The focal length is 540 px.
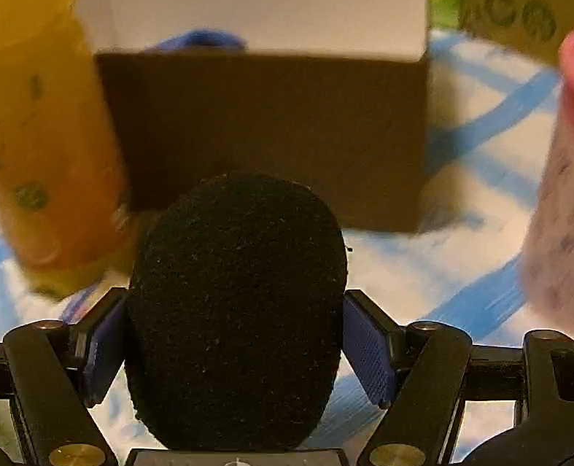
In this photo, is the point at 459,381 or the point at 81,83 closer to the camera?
the point at 459,381

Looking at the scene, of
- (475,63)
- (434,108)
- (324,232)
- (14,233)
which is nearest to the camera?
(324,232)

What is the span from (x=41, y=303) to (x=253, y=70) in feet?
0.622

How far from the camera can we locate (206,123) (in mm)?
302

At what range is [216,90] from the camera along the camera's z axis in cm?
28.4

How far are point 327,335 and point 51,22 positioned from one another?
7.61 inches

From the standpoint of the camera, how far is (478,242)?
0.317m

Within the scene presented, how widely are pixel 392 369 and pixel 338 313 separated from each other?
3.8 cm

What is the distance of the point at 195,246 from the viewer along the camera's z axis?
132 millimetres

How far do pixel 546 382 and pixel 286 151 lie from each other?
0.242 metres

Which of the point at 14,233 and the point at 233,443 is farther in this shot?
the point at 14,233

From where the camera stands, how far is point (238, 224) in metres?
0.136

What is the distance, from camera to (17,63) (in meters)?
0.219

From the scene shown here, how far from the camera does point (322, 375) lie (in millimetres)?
131

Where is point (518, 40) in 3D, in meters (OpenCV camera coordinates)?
(0.237, -0.185, 0.488)

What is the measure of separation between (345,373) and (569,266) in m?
0.122

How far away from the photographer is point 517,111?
0.416 metres

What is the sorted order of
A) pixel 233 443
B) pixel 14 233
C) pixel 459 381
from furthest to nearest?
pixel 14 233 → pixel 233 443 → pixel 459 381

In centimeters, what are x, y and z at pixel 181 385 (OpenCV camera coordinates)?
(-2.4, 3.6, 12.3)

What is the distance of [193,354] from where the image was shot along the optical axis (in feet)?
0.406

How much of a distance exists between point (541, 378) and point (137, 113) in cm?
28.0

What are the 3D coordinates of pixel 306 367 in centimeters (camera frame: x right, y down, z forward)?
(0.5, 3.3, 12.9)
